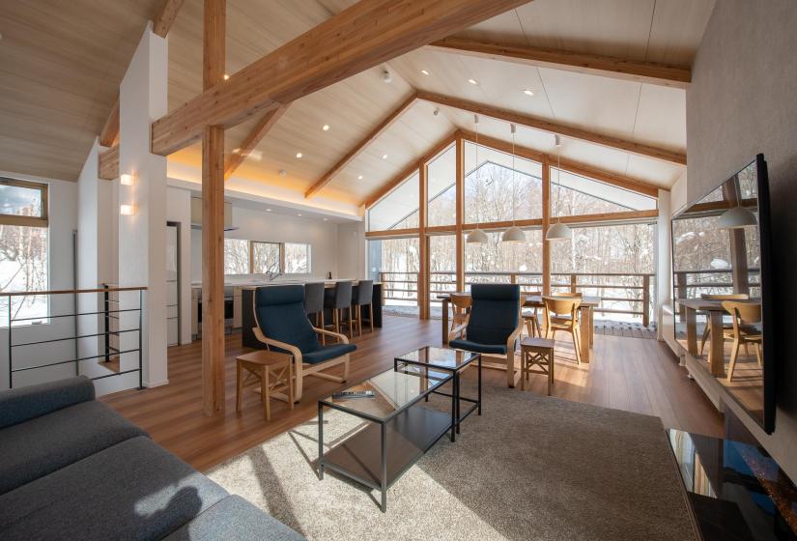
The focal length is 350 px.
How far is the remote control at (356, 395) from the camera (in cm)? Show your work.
Edges: (333, 395), (375, 394)
Physical size parallel to the image plane ≈ 27.5 cm
Size in the image = √((375 − 333)² + (395 − 394)²) = 42 px
Distance from the camera = focal length × physical size ÷ size in the image = 350 × 27.5 ÷ 42 = 229.2 cm
